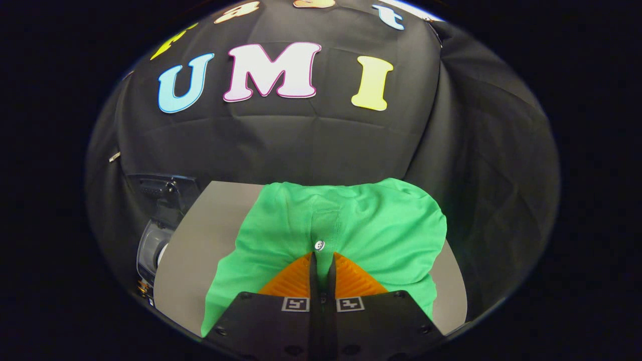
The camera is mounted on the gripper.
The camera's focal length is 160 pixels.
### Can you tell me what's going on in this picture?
A gripper with orange fingers is over a green piece of fabric on a grey table, in front of a dark cloth backdrop with colourful letters on it.

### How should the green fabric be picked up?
Pinch a fold or edge of it gently between the fingers and lift slowly, since it is soft and will sag.

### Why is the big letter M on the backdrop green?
The letter M isn't green; it's pale pink or white with a darker outline.

### Pixel column 318, row 259 or the grey flat tabletop @ column 211, row 235, which one's closer?
pixel column 318, row 259

